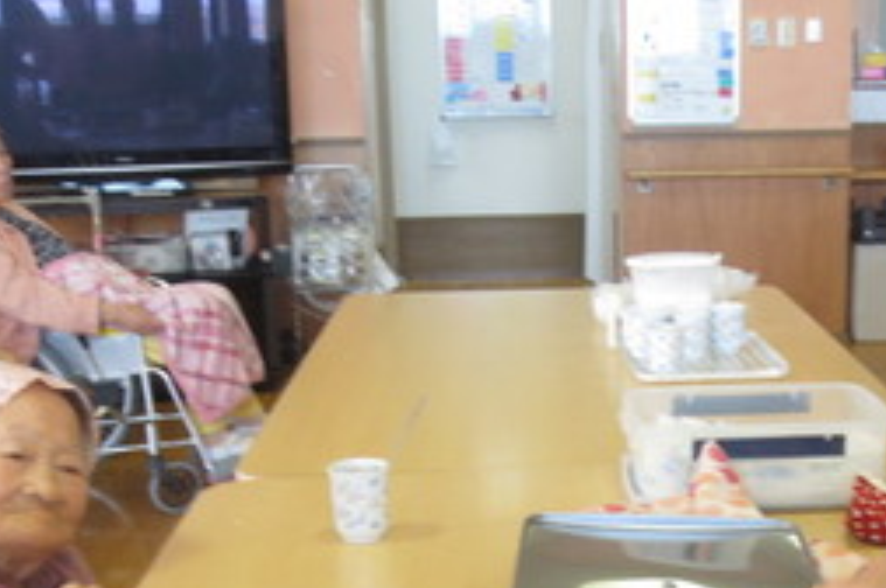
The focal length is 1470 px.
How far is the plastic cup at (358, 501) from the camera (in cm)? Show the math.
Edges: (358, 457), (358, 545)
Actual span ≈ 12.0 cm
Span in pixels = 545 - 457 = 88 px
Depth = focal length · actual span / span in pixels = 1470 · 12.0 / 88 = 200.5 cm
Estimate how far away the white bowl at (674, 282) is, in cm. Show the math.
Edges: (625, 281), (722, 276)
Actual span ≈ 20.4 cm
Span in pixels = √((722 - 625)² + (281 - 276)²) = 97 px
Depth = focal length · actual span / span in pixels = 1470 · 20.4 / 97 = 309.2 cm
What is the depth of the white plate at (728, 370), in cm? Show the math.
Edges: (628, 365), (782, 355)
Actual span ≈ 30.9 cm
Span in pixels = √((782 - 628)² + (365 - 355)²) = 154 px
Depth = focal length · actual span / span in pixels = 1470 · 30.9 / 154 = 295.0 cm
